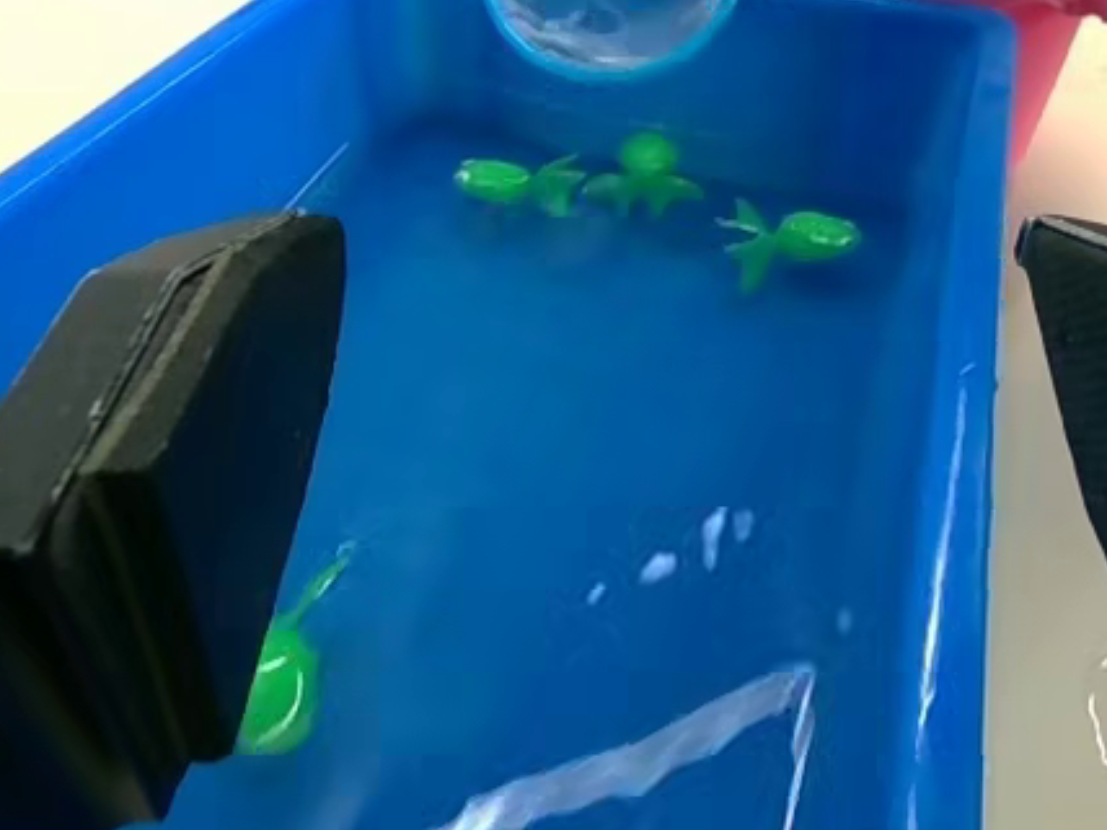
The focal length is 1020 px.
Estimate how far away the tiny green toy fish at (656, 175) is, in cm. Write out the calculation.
Real size: about 2.4 cm
Opposite edges: (623, 213), (676, 153)
Apparent size = sqrt((676 - 623)^2 + (213 - 153)^2) = 80 px
Depth = focal length * real size / apparent size = 1020 * 2.4 / 80 = 30.6 cm
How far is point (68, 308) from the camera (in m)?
0.068
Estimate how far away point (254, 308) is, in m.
0.071
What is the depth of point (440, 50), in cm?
31.6
